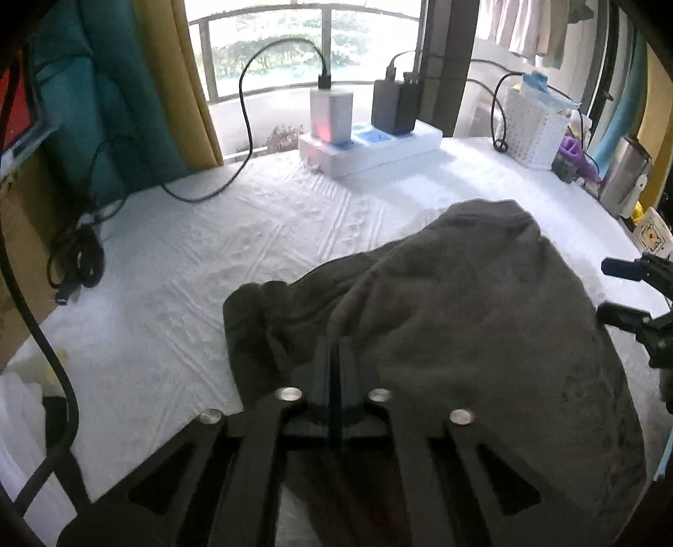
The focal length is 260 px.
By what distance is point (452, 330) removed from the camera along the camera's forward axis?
5.26 inches

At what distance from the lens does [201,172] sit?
0.826 ft

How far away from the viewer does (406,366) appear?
12.3 centimetres

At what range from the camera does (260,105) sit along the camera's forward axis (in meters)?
1.32

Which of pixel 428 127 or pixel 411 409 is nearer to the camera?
pixel 411 409

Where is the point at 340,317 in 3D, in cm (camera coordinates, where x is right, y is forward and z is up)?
(0.3, 13.5, -2.2)

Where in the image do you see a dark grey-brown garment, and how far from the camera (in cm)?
(463, 337), 13.1 cm

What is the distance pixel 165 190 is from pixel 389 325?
266 millimetres

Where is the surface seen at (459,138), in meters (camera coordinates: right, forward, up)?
(0.207, 0.348, 0.230)

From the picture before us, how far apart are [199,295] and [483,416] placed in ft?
0.61

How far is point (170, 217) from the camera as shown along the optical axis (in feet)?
0.67

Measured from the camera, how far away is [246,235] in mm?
191

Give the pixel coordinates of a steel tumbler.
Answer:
[623,181]

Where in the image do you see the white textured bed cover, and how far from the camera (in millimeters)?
(210, 253), 179 millimeters

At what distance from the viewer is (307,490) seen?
88 mm

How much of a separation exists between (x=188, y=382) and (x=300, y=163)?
0.780 feet

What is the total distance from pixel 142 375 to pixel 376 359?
14.1 centimetres

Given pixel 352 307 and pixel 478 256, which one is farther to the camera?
pixel 478 256

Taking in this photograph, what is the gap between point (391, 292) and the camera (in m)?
0.14

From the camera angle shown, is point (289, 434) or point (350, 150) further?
point (350, 150)
